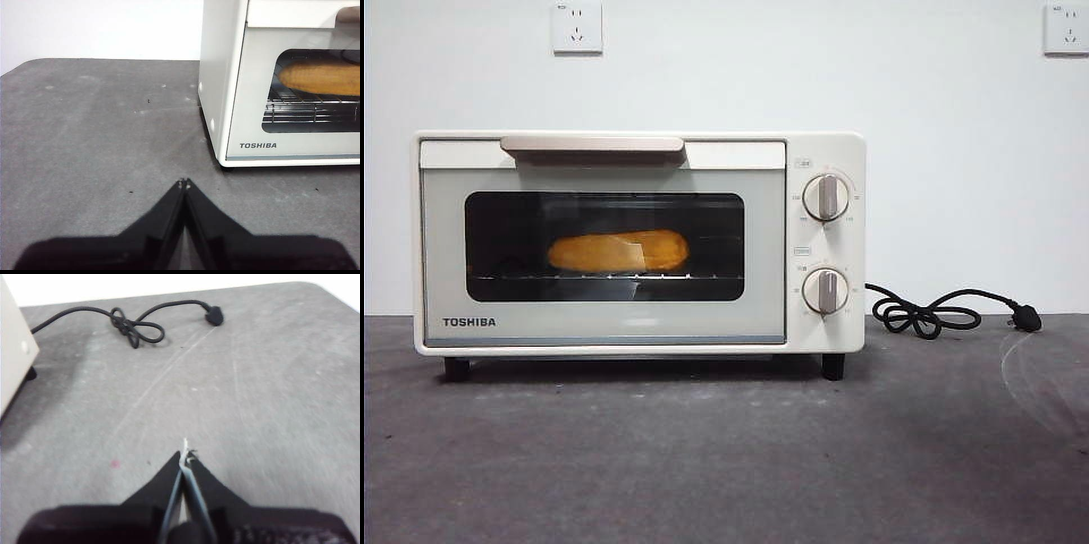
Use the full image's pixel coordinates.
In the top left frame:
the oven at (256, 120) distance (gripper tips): 16 cm
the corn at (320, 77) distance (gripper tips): 20 cm
